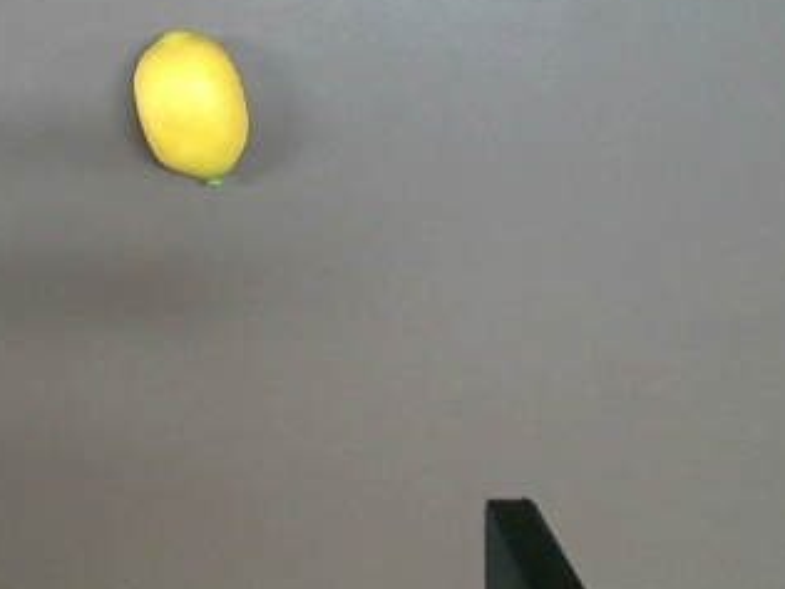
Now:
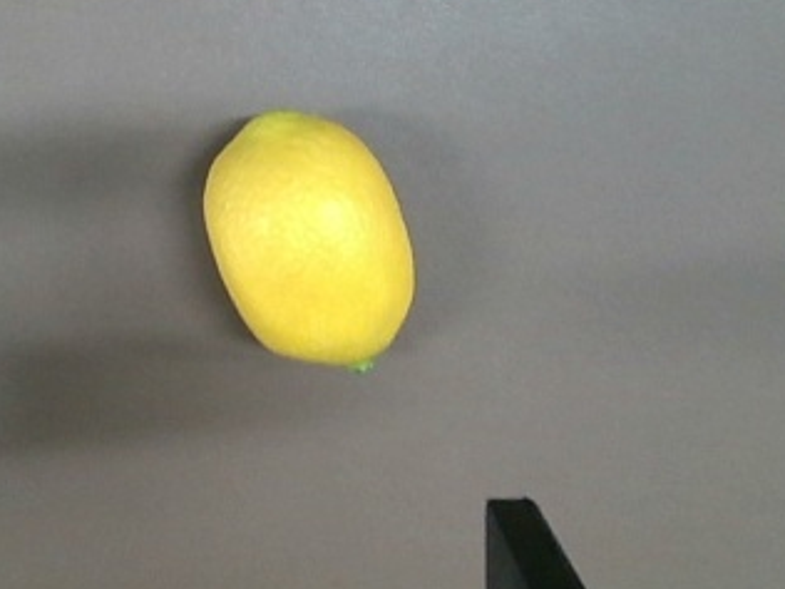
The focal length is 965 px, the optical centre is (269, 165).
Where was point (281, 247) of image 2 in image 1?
[171, 101]
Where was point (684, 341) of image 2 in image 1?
[406, 195]
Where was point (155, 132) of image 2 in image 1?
[112, 37]
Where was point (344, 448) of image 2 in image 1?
[202, 235]
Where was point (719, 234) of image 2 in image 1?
[431, 134]
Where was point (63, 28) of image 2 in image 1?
out of view
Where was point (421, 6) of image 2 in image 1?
out of view
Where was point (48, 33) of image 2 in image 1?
out of view
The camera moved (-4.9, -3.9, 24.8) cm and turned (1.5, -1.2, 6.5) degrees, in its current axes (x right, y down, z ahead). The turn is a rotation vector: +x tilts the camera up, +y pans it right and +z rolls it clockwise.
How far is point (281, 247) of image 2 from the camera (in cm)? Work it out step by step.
Same point in image 1: (171, 101)
Lens distortion: small
Without the rotation = (171, 101) rotated by (-1.5, 1.2, -6.5) degrees = (186, 137)
Parallax in y = 137 − 247 = -110 px
Pixels from centre = 137 − 165 = -28 px
Depth = (focal length × move down − pixels from centre × move ahead) ÷ parallax = (965 × (-3.9) − (-28) × 24.8) ÷ (-110) = (-3763.5 − (-694.4)) ÷ (-110) = -3069.1 ÷ (-110) = 27.9 cm
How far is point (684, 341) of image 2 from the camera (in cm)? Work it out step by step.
Same point in image 1: (406, 195)
Lens distortion: small
Without the rotation = (406, 195) rotated by (-1.5, 1.2, -6.5) degrees = (431, 203)
Parallax in x = 431 − 684 = -253 px
Pixels from centre = 431 − 269 = 162 px
Depth = (focal length × move right − pixels from centre × move ahead) ÷ parallax = (965 × (-4.9) − 162 × 24.8) ÷ (-253) = (-4728.5 − 4017.6) ÷ (-253) = -8746.1 ÷ (-253) = 34.6 cm
